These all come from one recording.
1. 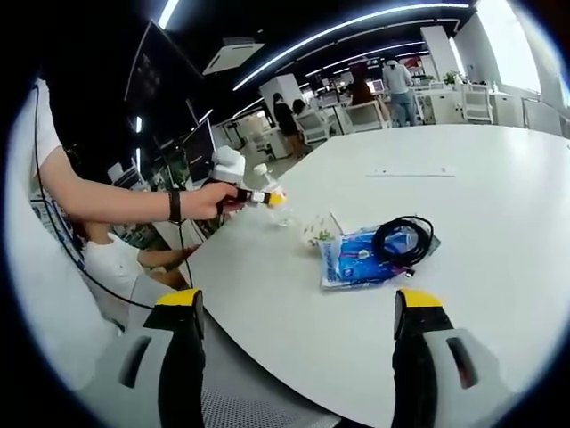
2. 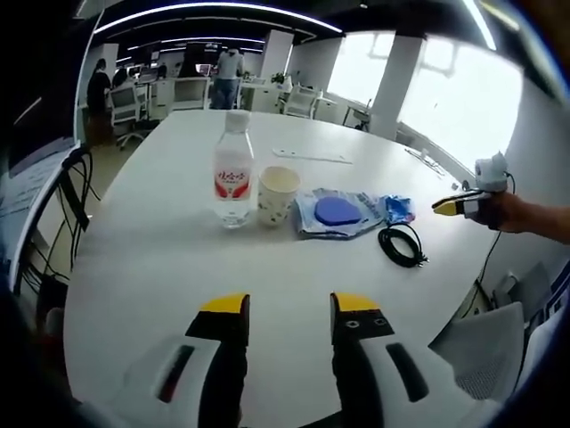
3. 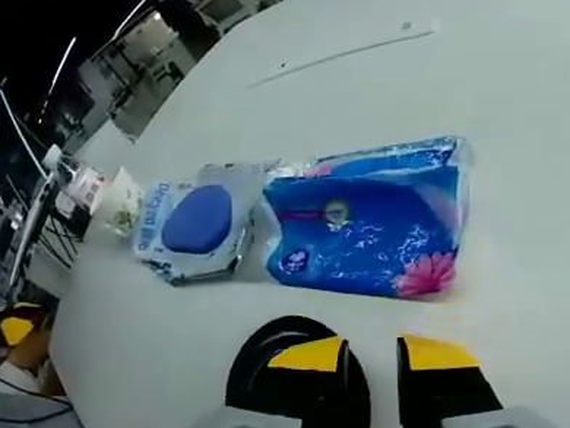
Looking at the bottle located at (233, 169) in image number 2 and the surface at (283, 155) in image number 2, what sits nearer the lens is the bottle located at (233, 169) in image number 2.
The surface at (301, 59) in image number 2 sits 470.1 cm from the camera.
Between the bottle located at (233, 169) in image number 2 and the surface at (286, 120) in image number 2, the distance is 83.1 cm.
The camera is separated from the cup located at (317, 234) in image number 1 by 35.8 cm.
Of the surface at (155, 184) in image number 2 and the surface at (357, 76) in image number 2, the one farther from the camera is the surface at (357, 76) in image number 2.
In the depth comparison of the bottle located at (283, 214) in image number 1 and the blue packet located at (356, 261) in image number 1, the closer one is the blue packet.
